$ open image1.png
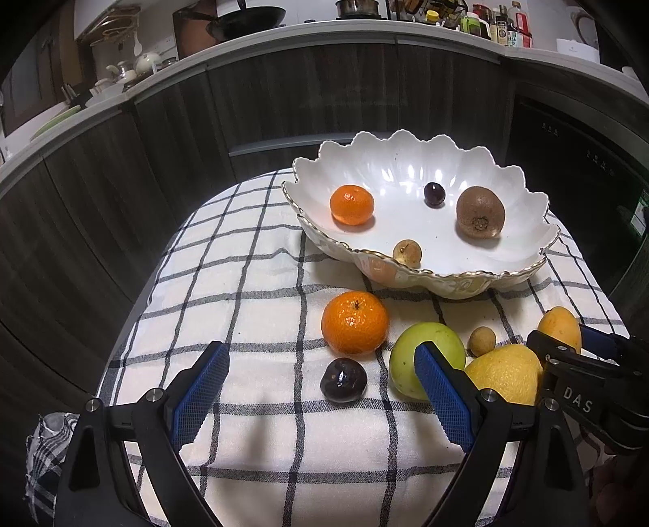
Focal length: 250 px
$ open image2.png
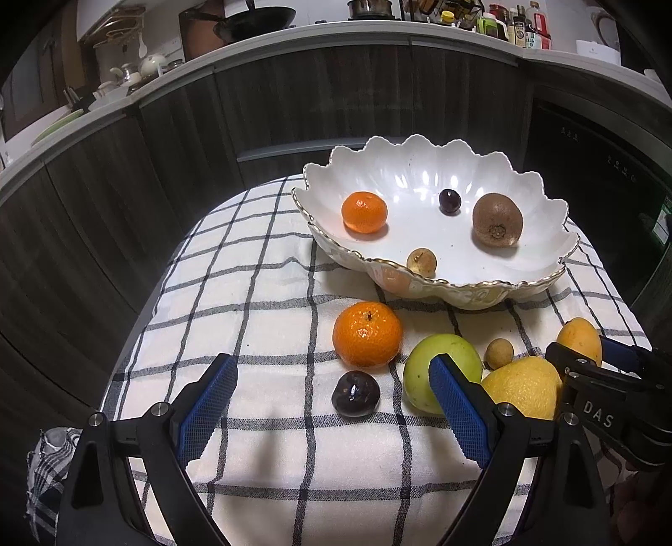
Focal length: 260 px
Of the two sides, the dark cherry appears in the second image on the right.
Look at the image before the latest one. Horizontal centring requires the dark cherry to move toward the left.
